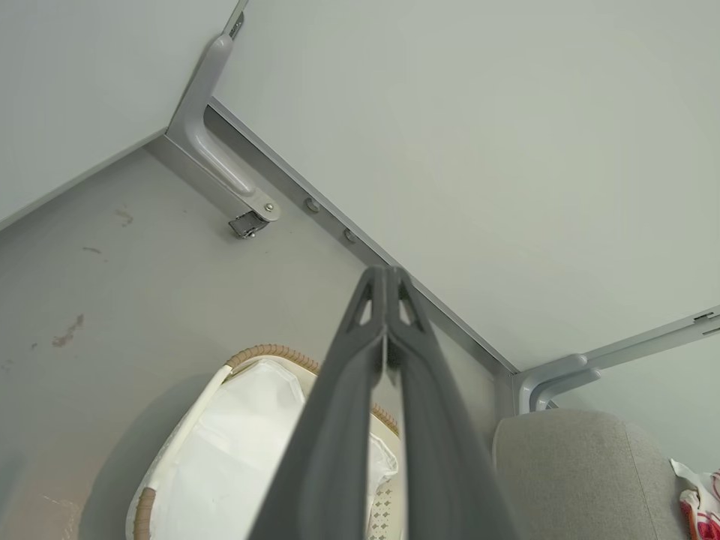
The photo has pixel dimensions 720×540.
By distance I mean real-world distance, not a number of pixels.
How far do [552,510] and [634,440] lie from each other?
0.559 feet

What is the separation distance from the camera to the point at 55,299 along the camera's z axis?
0.434 m

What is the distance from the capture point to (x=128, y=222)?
1.742 feet

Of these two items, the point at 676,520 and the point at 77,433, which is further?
the point at 676,520

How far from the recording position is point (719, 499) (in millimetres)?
469

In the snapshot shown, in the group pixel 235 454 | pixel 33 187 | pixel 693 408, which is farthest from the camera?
pixel 693 408

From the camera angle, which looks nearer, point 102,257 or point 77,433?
point 77,433

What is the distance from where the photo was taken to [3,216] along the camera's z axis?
35.3 cm

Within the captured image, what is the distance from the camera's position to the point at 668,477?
50.8cm

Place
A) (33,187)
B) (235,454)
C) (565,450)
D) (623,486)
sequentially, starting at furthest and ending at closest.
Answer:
1. (565,450)
2. (623,486)
3. (235,454)
4. (33,187)

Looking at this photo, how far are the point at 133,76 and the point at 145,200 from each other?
0.239 m

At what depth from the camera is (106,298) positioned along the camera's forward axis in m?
0.471

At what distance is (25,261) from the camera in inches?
16.93

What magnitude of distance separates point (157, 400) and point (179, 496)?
14.1 cm

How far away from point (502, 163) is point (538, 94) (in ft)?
0.379

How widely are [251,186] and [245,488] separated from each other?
428 millimetres

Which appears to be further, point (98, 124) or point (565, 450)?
point (565, 450)

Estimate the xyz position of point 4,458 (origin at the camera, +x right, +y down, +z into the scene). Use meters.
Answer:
(-0.344, 0.183, 0.348)

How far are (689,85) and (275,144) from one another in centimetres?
63.9

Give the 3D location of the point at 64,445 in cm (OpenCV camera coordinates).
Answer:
(-31.0, 18.5, 38.2)

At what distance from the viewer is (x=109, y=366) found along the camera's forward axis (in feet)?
1.446

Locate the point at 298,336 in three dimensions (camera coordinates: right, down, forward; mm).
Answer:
(-103, 113, 633)

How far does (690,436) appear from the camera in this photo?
0.930 meters
